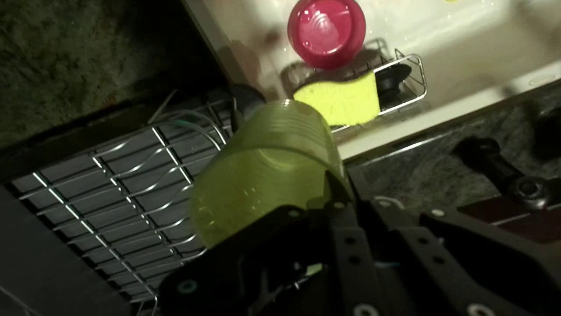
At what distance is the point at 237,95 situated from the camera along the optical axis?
0.368 metres

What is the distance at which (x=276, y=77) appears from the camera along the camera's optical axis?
0.558 meters

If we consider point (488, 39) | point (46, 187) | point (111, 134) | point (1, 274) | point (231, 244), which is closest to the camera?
point (231, 244)

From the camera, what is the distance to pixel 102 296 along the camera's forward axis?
0.498 m

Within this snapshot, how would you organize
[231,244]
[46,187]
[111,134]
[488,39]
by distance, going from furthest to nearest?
1. [488,39]
2. [46,187]
3. [111,134]
4. [231,244]

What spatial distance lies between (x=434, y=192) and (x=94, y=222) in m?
0.496

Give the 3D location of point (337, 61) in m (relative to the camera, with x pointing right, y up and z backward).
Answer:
(0.096, 0.171, -0.562)

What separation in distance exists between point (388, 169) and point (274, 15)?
12.43 inches

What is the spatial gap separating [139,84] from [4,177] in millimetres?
165

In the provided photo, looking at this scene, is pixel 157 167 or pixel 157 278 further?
pixel 157 278

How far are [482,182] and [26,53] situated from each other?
0.615 metres

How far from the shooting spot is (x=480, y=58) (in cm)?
50.0

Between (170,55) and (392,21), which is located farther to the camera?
(392,21)

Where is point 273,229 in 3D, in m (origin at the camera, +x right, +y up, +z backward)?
(-0.003, -0.024, -0.111)

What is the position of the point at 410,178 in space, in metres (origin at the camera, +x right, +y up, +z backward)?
(0.186, -0.028, -0.467)

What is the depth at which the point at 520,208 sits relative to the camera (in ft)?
1.484

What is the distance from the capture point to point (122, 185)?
0.426 m

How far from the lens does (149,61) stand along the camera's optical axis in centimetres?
37.4

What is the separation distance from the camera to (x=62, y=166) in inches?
15.84

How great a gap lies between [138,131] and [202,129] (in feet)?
0.314

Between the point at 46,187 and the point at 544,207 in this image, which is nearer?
the point at 544,207

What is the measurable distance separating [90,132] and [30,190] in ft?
0.557

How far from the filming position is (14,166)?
1.135 feet
